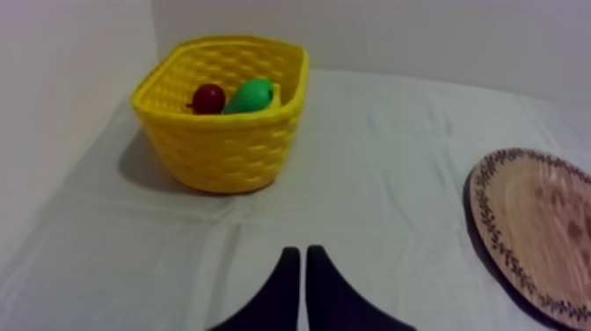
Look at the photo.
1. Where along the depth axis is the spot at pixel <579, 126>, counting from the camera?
roughly 46.5 cm
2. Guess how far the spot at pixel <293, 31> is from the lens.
roughly 58.9 cm
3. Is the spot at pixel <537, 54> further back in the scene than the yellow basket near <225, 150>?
yes
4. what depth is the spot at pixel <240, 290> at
roughly 28.6 cm
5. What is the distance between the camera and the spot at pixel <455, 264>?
roughly 29.4 cm
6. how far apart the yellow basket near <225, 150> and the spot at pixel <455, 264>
roughly 24.9 cm
